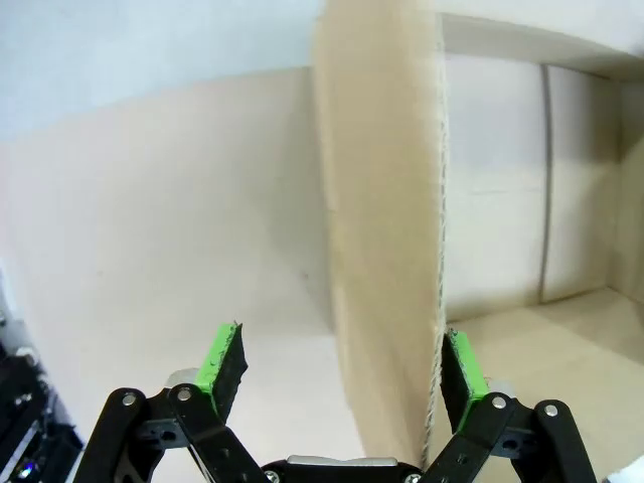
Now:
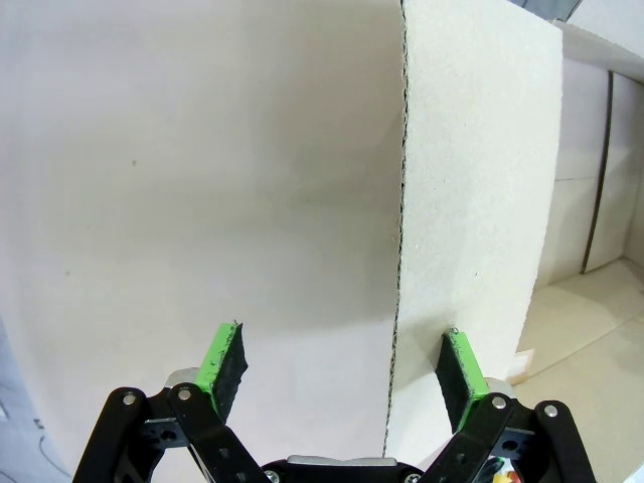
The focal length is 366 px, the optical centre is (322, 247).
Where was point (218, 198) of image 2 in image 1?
[157, 287]
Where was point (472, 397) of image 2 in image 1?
on the gripper
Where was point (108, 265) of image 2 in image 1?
[103, 342]
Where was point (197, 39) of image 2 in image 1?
[107, 179]
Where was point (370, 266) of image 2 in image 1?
[295, 316]
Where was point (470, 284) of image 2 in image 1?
hidden
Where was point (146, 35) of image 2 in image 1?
[76, 186]
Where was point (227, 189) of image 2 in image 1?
[160, 279]
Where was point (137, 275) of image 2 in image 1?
[123, 347]
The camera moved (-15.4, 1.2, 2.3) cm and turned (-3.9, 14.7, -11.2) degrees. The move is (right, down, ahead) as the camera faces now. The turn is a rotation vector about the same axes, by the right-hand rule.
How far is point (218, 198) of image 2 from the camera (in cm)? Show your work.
Match in image 1: (157, 287)
Lens distortion: too large to triangulate
Depth ≈ 23.4 cm
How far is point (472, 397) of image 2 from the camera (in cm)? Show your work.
Match in image 1: it moves with the camera, so can't triangulate
Depth ≈ 9.8 cm
